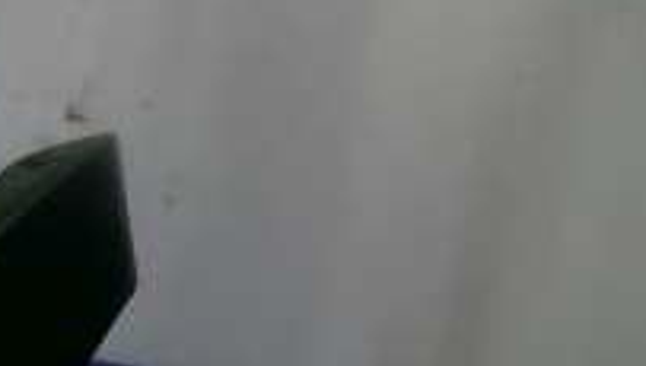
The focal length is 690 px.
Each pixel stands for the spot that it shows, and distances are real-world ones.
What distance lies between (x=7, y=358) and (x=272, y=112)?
15.2cm

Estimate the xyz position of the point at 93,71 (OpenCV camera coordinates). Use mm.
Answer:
(-74, -37, 229)

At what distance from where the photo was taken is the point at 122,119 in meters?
0.23

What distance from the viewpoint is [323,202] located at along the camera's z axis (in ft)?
0.72

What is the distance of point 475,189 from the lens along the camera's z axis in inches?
8.29

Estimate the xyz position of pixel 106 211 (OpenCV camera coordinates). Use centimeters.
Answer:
(-2.8, 0.4, 9.3)

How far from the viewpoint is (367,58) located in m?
0.21

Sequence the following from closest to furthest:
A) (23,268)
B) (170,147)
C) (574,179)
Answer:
(23,268)
(574,179)
(170,147)

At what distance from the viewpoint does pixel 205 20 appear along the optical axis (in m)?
0.22

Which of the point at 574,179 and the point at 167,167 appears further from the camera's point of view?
the point at 167,167

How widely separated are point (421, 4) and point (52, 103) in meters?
0.12

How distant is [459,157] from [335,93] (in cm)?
4.3

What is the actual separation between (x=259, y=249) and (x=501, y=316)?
0.256 ft

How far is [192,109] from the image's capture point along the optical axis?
22.4 cm

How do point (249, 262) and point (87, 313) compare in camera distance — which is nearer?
point (87, 313)

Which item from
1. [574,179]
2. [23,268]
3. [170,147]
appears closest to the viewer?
[23,268]

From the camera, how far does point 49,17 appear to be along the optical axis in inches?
9.09

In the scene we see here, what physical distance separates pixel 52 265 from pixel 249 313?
5.75 inches

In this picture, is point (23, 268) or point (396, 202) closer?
point (23, 268)

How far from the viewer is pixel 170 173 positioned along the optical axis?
22.6 centimetres

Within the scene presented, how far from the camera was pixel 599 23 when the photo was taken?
0.20m

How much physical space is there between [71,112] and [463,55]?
12.8 cm

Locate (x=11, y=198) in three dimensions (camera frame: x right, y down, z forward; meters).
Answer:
(-0.034, 0.002, 0.080)
